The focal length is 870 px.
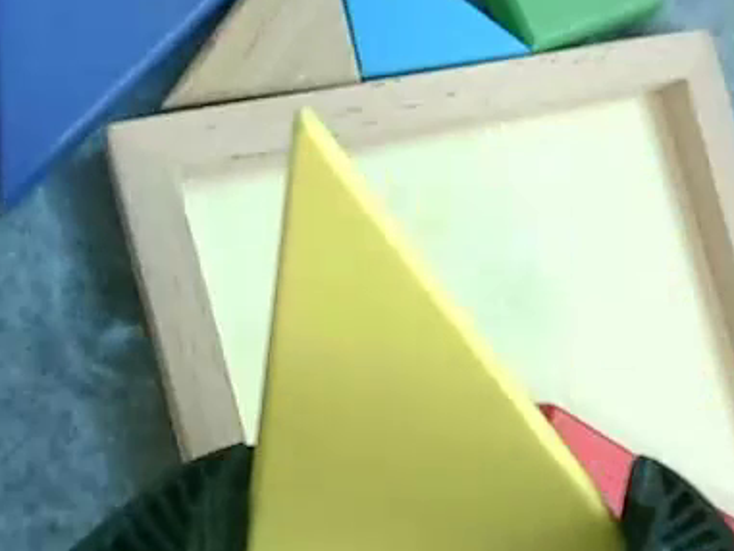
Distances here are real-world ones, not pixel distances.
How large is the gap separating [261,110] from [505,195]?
4.9 centimetres

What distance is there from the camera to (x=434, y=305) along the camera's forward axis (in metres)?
0.094

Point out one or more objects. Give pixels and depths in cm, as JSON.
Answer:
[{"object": "square wooden tray", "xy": [147, 270], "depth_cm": 13.0}, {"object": "large yellow triangle", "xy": [382, 461], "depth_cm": 10.0}, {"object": "light blue triangle", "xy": [392, 6], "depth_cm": 15.2}, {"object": "wood-coloured triangle", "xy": [276, 37], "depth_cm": 14.3}]

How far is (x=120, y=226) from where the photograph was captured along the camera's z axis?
5.43 inches

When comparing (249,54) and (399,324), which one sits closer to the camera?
(399,324)

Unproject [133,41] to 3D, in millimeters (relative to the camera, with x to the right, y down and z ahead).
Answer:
(-36, -36, 135)

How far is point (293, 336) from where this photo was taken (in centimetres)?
9.7

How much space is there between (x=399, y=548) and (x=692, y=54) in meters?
0.117

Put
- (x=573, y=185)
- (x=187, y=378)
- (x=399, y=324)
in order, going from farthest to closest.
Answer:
(x=573, y=185)
(x=187, y=378)
(x=399, y=324)

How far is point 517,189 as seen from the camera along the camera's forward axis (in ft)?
0.532

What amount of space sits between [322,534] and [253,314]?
0.153 ft

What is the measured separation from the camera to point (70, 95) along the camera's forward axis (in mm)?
130

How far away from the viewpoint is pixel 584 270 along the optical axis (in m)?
0.164

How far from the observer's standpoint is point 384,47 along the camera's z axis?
150 mm

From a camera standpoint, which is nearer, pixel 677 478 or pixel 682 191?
pixel 677 478

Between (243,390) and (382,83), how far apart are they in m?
0.056

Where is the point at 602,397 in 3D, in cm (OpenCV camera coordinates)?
(4.3, 2.3, 16.1)

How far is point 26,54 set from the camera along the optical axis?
12.9 cm
